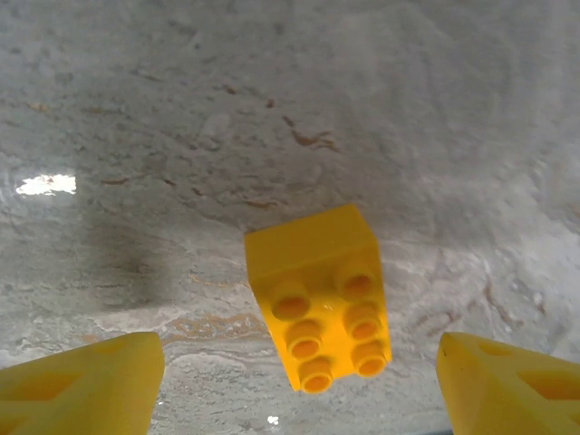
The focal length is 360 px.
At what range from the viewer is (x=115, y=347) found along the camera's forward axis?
8.0cm

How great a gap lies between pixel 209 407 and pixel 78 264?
77 mm

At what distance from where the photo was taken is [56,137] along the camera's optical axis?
76 mm

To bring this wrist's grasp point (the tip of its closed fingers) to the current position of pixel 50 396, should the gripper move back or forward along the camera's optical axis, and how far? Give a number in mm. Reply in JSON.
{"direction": "back", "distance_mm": 21}

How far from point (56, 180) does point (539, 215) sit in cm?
13.8

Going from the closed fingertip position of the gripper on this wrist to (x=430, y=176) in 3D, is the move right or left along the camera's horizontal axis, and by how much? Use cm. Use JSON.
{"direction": "right", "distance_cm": 3.7}

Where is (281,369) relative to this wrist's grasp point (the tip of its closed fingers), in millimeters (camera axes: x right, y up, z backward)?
(-6, -21, -38)

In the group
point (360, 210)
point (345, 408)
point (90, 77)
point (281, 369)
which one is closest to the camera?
point (90, 77)

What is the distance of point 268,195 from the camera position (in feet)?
0.304

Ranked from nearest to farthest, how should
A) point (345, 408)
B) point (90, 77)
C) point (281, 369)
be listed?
point (90, 77) → point (281, 369) → point (345, 408)

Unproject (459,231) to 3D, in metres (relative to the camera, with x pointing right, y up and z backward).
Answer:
(0.052, -0.004, -0.111)

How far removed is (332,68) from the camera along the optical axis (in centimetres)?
7.9

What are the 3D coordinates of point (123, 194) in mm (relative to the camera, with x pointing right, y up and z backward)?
(-41, 6, -86)

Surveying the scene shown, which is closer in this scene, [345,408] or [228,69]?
[228,69]

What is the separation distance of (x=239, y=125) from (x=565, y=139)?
0.302 feet

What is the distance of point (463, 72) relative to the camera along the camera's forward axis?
8.5 cm

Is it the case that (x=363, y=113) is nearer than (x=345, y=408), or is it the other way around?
(x=363, y=113)

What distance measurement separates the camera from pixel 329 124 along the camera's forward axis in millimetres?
86

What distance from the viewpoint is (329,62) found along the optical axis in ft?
0.258

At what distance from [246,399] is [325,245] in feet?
0.279

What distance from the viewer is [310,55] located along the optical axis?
0.253ft

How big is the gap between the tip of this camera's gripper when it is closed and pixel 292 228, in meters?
0.032

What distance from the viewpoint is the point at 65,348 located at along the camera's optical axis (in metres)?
0.107

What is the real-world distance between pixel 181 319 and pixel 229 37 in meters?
0.081

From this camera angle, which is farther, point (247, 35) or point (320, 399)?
point (320, 399)

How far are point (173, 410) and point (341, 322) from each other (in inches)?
3.26

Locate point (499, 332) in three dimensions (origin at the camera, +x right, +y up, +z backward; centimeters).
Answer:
(8.4, -4.7, -14.4)
